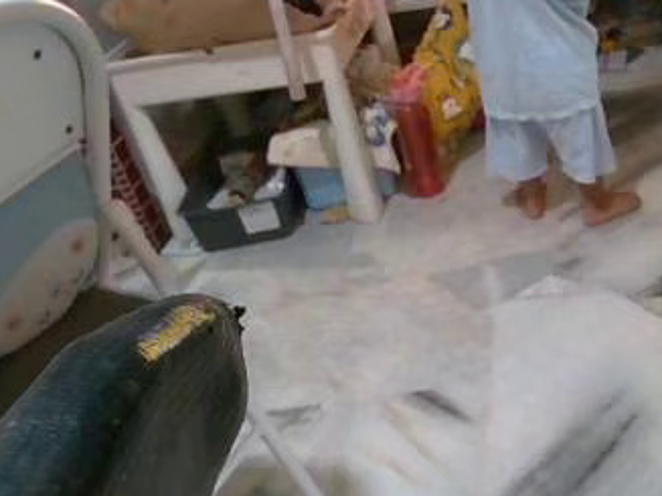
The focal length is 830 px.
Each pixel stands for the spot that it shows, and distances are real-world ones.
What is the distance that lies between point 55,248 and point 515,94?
0.803 m

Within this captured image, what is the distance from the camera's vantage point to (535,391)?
115.6 cm

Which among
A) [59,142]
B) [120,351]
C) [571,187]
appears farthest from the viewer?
[571,187]

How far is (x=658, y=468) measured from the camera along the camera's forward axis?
3.219 ft

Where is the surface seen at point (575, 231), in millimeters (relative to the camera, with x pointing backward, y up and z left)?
(-1454, 30, -443)

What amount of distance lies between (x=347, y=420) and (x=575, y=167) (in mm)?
583

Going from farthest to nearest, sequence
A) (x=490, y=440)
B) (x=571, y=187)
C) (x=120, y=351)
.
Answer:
(x=571, y=187), (x=490, y=440), (x=120, y=351)

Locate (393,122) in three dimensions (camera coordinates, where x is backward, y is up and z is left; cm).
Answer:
(-162.3, 24.4, -12.5)

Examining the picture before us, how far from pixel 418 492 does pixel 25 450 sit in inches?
41.56

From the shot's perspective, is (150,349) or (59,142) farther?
(59,142)

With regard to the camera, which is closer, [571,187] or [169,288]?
[169,288]

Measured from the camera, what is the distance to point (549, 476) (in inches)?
40.32

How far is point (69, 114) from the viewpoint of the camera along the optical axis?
76.1 cm

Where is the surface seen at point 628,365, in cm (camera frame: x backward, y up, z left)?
(-114.4, -17.0, -43.0)

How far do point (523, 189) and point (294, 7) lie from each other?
1.723ft

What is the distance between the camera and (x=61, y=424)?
69mm

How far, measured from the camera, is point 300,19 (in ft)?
4.767

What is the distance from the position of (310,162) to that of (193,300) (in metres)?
1.573

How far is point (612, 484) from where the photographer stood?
983 millimetres

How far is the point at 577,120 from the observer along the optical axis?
4.363 feet

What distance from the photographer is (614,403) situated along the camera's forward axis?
3.584ft
